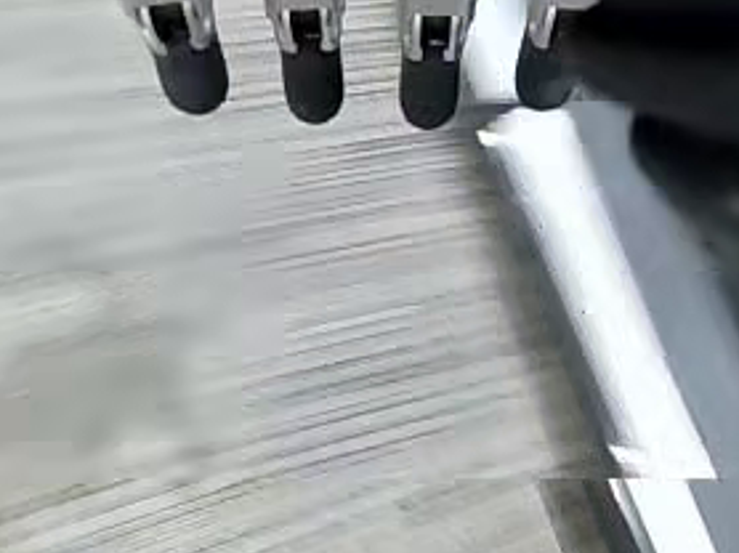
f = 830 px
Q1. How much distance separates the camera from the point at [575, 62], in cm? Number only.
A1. 8.0

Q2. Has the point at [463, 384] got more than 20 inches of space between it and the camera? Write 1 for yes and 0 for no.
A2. 1

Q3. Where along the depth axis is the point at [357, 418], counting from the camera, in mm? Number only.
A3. 654

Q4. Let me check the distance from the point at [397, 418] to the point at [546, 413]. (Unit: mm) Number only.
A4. 127

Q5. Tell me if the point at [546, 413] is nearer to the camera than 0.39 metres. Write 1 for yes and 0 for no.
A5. 0

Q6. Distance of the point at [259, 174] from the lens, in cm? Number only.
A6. 68.4

